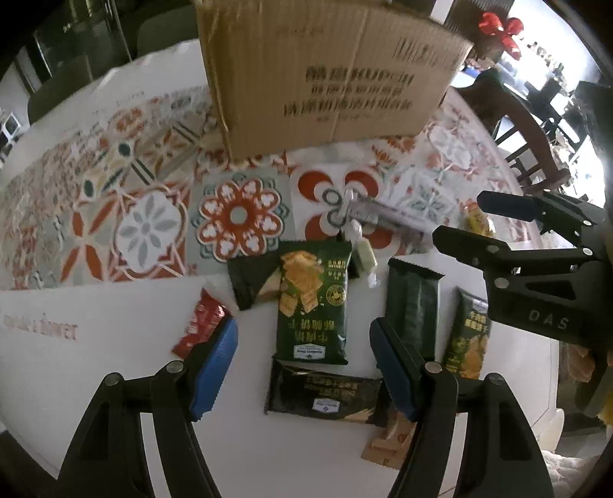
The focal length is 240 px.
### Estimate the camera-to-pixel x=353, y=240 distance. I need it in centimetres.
17.3 centimeters

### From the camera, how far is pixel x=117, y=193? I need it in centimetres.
18.6 centimeters

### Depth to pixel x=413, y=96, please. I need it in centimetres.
16.8 centimeters

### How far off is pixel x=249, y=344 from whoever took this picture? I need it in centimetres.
15.7 centimeters

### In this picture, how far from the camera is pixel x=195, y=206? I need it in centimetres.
18.7 centimeters

